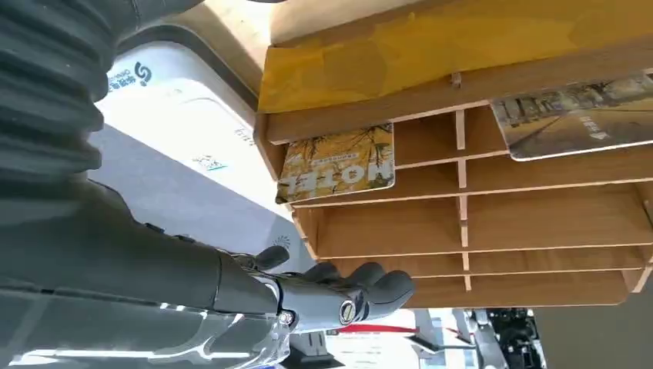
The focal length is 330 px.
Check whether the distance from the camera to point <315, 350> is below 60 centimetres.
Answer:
no
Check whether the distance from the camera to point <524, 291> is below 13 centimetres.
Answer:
no
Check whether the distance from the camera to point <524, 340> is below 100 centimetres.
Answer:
no
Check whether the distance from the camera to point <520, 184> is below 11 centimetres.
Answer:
no
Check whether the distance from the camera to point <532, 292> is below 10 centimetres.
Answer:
no
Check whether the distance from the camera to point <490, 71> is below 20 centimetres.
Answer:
yes
